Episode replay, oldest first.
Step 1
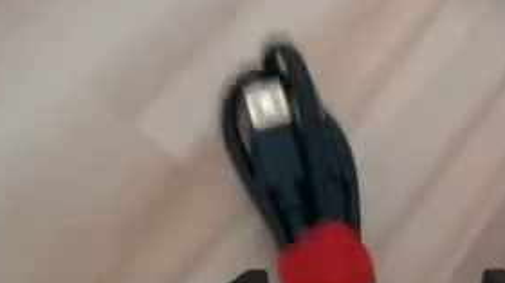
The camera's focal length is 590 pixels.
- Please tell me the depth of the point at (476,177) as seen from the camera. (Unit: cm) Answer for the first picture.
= 19.8
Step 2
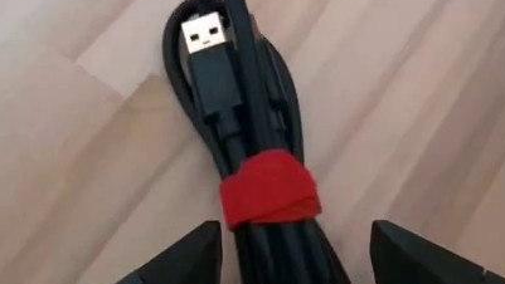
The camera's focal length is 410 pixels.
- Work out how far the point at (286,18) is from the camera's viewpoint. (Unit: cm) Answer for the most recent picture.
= 15.1
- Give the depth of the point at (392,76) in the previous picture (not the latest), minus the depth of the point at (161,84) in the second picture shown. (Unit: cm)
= 7.2
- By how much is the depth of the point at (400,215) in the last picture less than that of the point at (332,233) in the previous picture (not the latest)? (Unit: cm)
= 2.8
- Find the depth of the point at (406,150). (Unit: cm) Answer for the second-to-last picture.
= 20.0
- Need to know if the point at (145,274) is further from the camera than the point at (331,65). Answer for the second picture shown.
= No
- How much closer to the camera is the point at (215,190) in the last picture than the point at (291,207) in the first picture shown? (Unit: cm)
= 3.7
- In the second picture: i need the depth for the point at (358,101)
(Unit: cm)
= 14.4
